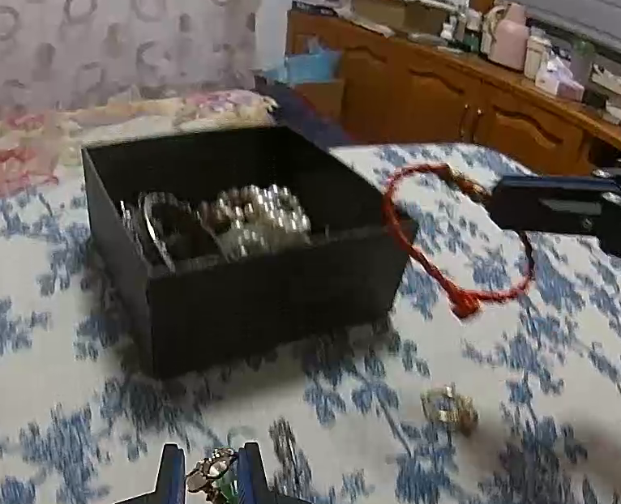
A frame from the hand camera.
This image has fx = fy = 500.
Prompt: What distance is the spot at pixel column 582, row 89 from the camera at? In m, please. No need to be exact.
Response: About 1.39 meters

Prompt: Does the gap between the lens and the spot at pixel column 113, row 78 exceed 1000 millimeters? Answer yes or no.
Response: Yes

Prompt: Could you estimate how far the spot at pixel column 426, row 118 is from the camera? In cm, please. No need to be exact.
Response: About 170 centimeters

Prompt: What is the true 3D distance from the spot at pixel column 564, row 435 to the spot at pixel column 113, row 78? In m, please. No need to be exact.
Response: About 2.13 meters

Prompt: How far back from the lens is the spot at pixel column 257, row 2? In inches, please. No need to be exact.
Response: About 82 inches

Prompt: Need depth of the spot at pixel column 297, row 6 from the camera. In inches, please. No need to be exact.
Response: About 87 inches

